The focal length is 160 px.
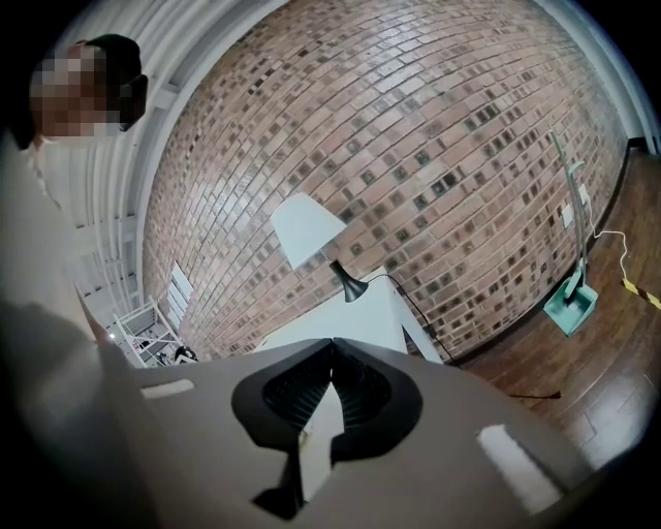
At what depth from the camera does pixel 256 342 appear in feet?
3.128

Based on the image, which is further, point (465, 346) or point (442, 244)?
point (465, 346)

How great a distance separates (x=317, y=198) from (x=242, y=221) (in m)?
0.401

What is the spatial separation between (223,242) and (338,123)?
79.4 centimetres

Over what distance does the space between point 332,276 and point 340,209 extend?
0.275m

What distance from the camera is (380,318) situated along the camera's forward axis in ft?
1.023

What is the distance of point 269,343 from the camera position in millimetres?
704

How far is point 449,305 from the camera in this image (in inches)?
21.96

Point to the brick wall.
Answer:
[434, 123]

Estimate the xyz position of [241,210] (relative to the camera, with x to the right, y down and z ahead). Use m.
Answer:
(-0.431, -0.252, 0.671)

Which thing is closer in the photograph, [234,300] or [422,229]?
[422,229]

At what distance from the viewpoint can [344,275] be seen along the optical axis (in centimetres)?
50.8

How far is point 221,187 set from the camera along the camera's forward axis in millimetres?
662

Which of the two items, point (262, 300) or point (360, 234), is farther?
point (262, 300)

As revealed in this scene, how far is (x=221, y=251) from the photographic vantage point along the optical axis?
2.570 feet

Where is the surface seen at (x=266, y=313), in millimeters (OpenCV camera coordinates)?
(-363, 291, 828)

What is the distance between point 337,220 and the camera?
43.7 cm

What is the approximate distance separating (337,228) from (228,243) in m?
0.657
